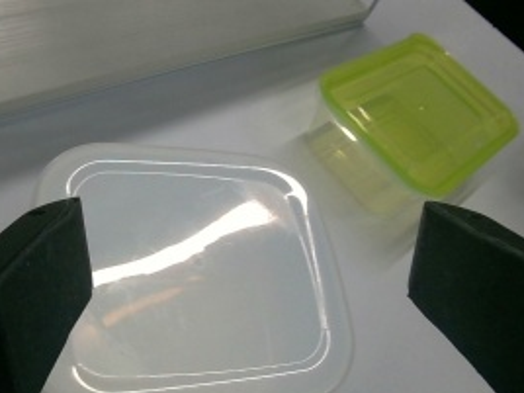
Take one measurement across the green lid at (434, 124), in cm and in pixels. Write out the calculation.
Actual size ≈ 10.8 cm
Edges: (363, 58), (479, 166)
Size in pixels = √((479 − 363)² + (166 − 58)²) = 158 px
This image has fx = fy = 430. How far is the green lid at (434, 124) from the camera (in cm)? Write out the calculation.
Distance = focal length × actual size ÷ size in pixels = 430 × 10.8 ÷ 158 = 29.4 cm
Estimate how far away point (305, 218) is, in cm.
19.3
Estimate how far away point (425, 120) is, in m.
0.290
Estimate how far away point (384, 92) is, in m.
0.291
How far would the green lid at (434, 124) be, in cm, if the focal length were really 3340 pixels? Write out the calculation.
Distance = focal length × actual size ÷ size in pixels = 3340 × 10.8 ÷ 158 = 228.3 cm
